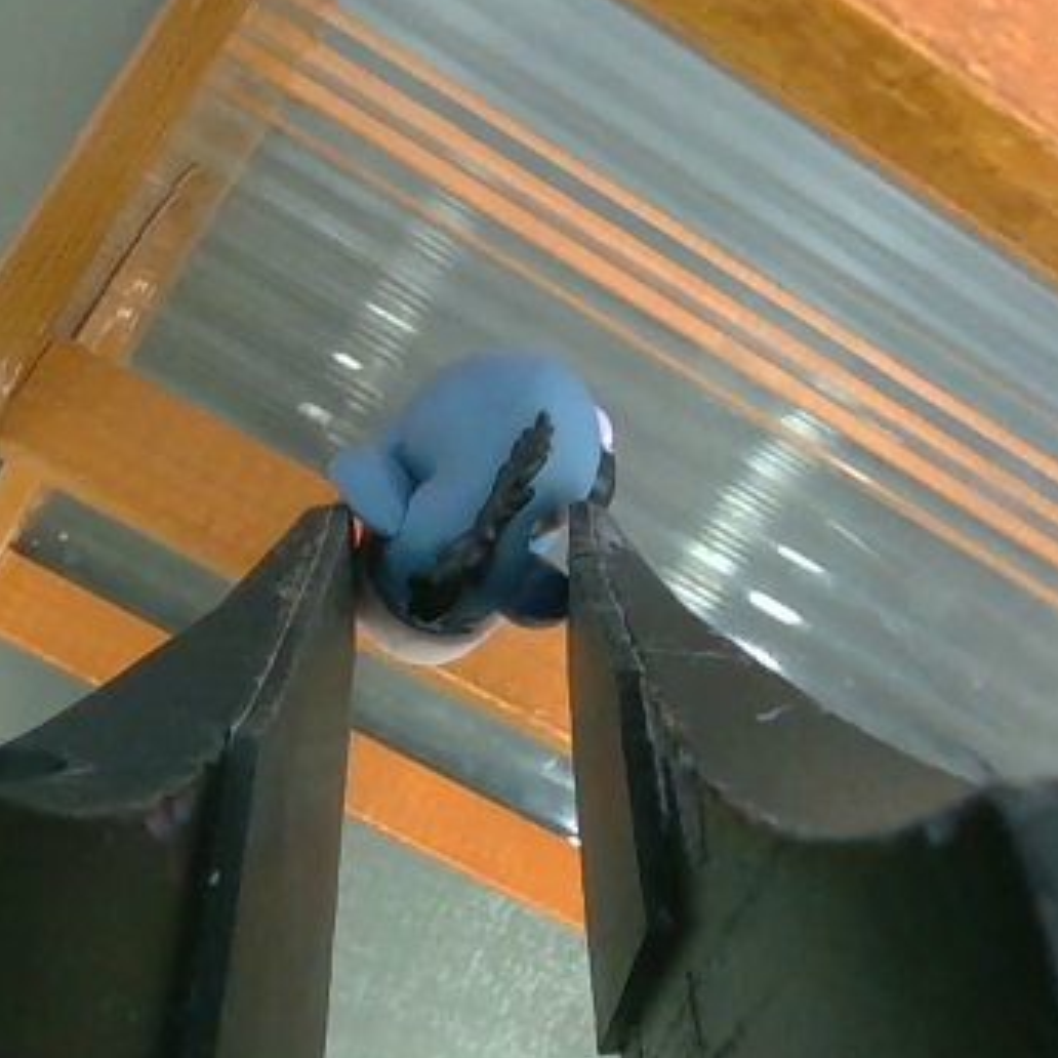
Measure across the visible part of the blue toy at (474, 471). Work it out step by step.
True span ~ 3.4 cm
Endpoints: (453, 365), (504, 619)
Apparent span = sqrt((504 - 453)**2 + (619 - 365)**2) = 259 px
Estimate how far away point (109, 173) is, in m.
0.176
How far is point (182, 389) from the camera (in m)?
0.339
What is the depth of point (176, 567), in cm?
33.0
